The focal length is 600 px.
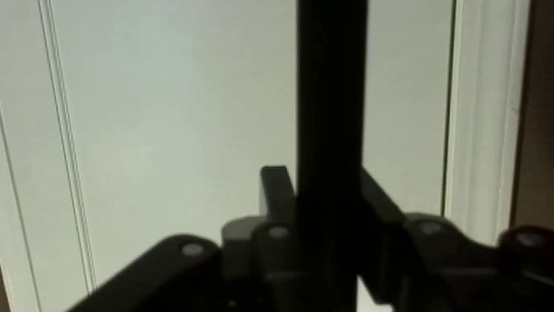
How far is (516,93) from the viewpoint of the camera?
0.576m

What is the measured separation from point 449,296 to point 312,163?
0.165ft

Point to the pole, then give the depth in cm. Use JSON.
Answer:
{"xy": [333, 15], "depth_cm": 12.9}

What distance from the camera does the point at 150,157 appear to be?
757mm

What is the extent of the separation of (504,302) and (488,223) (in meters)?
0.553

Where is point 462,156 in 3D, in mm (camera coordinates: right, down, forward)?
(179, -1, 611)

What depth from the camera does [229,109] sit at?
27.42 inches

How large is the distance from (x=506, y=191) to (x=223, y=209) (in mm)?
320

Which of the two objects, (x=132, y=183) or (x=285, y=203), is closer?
(x=285, y=203)

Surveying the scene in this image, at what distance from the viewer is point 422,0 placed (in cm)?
57.4

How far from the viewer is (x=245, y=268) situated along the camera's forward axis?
12.4 cm

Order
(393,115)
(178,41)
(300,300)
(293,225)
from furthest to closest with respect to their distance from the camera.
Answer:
(178,41)
(393,115)
(293,225)
(300,300)

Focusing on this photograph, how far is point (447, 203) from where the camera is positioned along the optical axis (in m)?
0.633

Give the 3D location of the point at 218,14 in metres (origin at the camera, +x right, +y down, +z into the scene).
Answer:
(-0.066, -0.157, 0.658)

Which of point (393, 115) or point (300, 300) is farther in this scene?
point (393, 115)

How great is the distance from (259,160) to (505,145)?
261 mm

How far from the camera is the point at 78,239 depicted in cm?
84.9

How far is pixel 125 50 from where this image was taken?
0.711m
